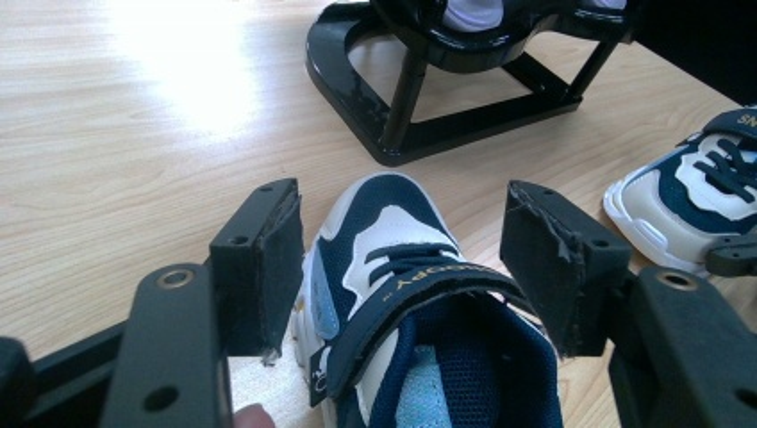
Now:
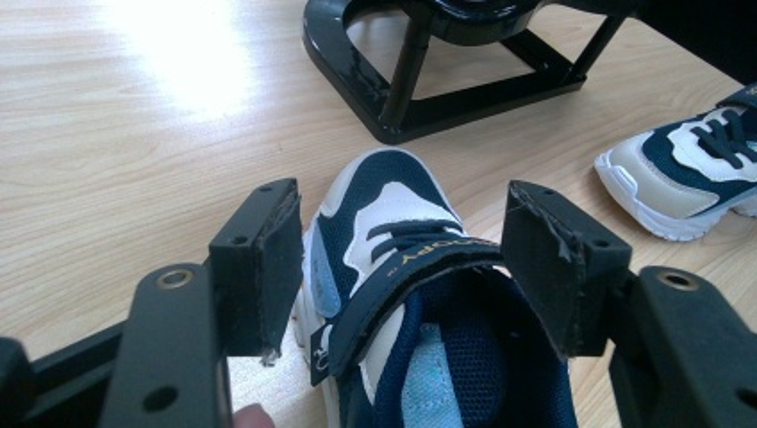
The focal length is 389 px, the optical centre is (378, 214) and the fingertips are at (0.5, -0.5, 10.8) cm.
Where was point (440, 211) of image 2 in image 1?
[436, 234]
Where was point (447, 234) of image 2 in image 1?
[442, 258]
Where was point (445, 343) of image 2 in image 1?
[440, 364]
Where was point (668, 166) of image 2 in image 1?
[670, 195]
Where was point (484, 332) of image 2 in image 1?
[478, 354]
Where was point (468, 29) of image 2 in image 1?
[464, 58]
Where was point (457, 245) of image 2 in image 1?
[450, 271]
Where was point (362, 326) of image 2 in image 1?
[358, 349]
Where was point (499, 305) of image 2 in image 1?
[491, 329]
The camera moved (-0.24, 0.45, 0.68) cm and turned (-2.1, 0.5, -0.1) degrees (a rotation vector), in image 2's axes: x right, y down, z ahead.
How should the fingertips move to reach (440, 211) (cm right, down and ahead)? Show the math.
In image 1: (436, 234)
Lens distortion: small
Without the rotation = (436, 234) rotated by (2.1, -0.5, 0.1) degrees = (432, 220)
Shift in y = 220 - 211 = 9 px, too small to triangulate
Depth ~ 19.4 cm
Right of the camera = (x - centre x) * depth / focal length = (440 - 378) * 19.4 / 389 = 3.1 cm
Down from the camera = (y - centre y) * depth / focal length = (211 - 214) * 19.4 / 389 = -0.1 cm
Offset = (right, down, depth) - fingertips = (3.1, -0.1, 19.4) - (0.5, -0.5, 10.8) = (2.6, 0.4, 8.6) cm
Between the fingers? no
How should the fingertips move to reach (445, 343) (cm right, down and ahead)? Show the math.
In image 1: (440, 364)
Lens distortion: small, but there's too little parallax to triangulate reliably
Depth ~ 14.6 cm
Right of the camera = (x - centre x) * depth / focal length = (445 - 378) * 14.6 / 389 = 2.5 cm
Down from the camera = (y - centre y) * depth / focal length = (343 - 214) * 14.6 / 389 = 4.8 cm
Offset = (right, down, depth) - fingertips = (2.5, 4.8, 14.6) - (0.5, -0.5, 10.8) = (2.0, 5.3, 3.8) cm
Between the fingers? no
